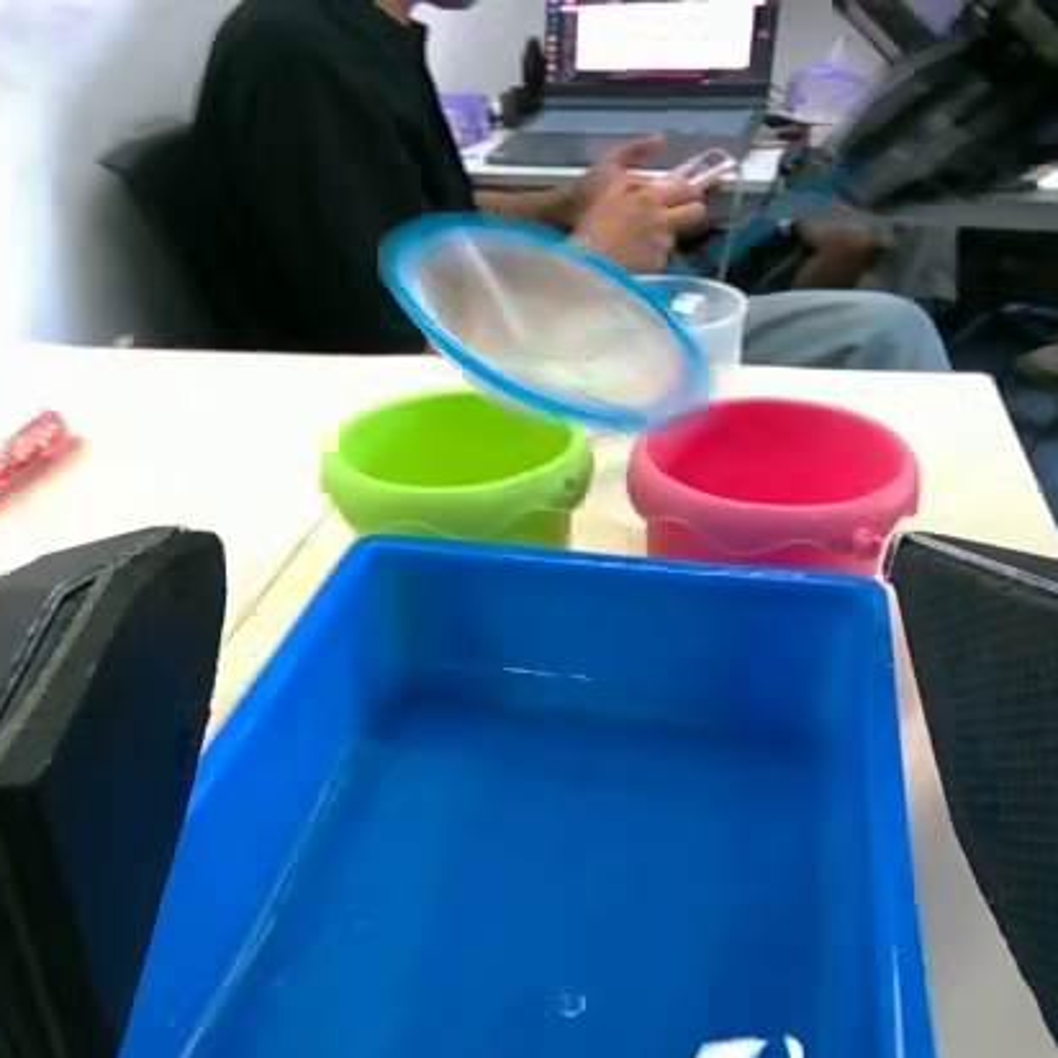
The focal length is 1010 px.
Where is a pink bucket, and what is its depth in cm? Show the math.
Position in the image: (797, 512)
Endpoints: (630, 470), (919, 495)
Size in pixels = √((919 - 630)² + (495 - 470)²) = 290 px
Actual size ≈ 10.5 cm
Distance = focal length × actual size / size in pixels = 1010 × 10.5 / 290 = 36.6 cm
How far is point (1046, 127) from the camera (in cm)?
29.0
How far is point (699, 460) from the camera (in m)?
0.416
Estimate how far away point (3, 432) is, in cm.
62.0
